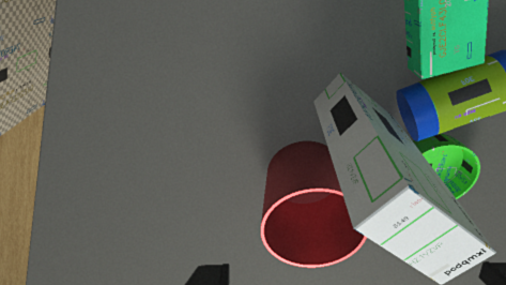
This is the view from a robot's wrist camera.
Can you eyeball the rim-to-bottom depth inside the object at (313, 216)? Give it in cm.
Approximately 7.4 centimeters.
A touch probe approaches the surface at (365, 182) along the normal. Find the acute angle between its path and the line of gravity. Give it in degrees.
Approximately 90°.
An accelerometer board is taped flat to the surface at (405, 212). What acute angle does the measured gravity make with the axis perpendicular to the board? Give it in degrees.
Approximately 0°.
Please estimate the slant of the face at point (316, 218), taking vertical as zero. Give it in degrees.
Approximately 4°.
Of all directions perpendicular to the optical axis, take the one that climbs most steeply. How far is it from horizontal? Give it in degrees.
Approximately 30°.
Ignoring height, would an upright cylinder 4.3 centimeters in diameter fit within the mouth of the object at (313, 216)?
Yes.
